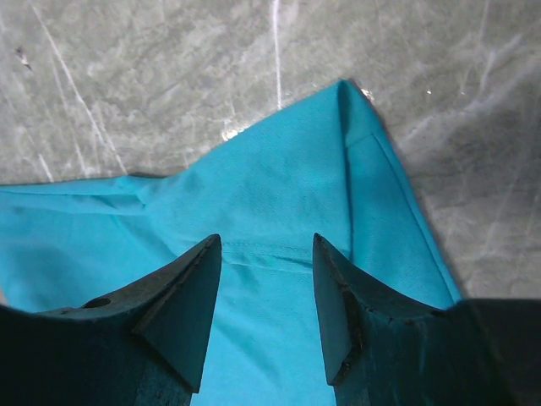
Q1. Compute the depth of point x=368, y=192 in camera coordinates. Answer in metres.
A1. Roughly 0.173 m from the viewpoint.

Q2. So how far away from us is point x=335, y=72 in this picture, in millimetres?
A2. It's 164 mm away.

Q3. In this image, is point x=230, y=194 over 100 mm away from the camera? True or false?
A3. true

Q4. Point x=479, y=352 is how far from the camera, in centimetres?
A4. About 3.1 cm from the camera.

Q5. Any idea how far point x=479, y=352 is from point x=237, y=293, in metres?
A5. Around 0.223 m.

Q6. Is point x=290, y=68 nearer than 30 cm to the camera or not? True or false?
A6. true

